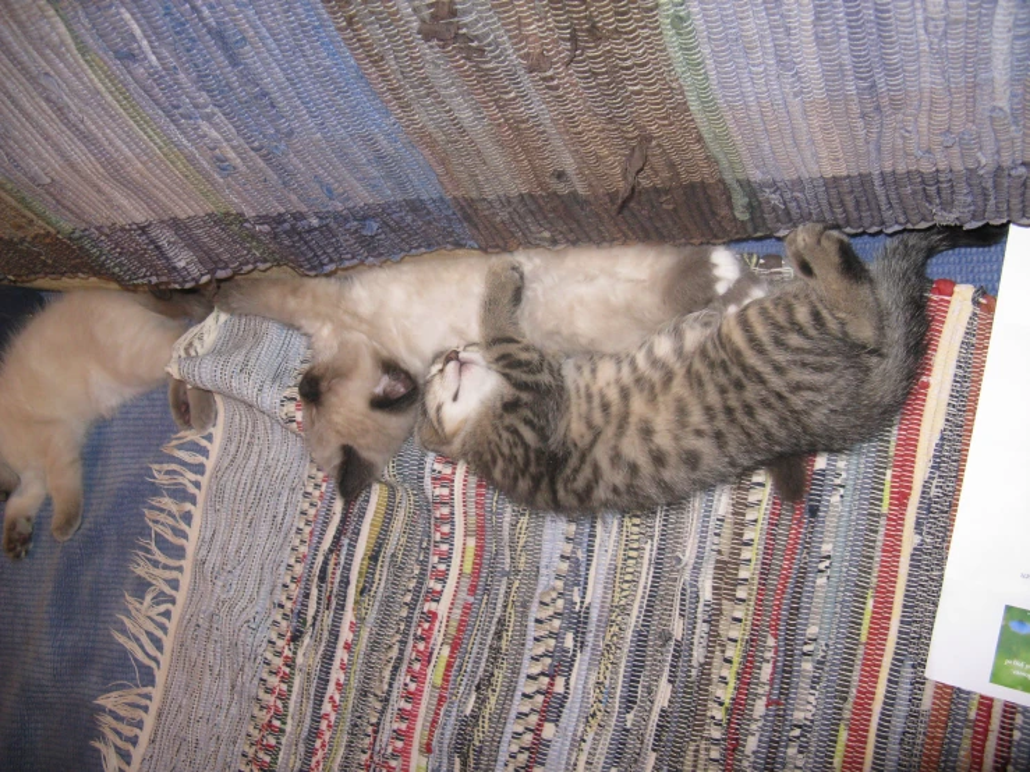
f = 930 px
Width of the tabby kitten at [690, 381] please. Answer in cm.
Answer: About 8.2 cm
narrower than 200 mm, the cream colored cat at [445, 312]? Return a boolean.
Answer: True
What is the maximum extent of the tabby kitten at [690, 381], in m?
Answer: About 0.307 m
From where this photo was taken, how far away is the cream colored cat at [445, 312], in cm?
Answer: About 55.3 cm
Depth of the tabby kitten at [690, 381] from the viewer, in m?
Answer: About 0.473 m
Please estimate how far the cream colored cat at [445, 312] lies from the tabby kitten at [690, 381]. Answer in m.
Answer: About 0.158 m
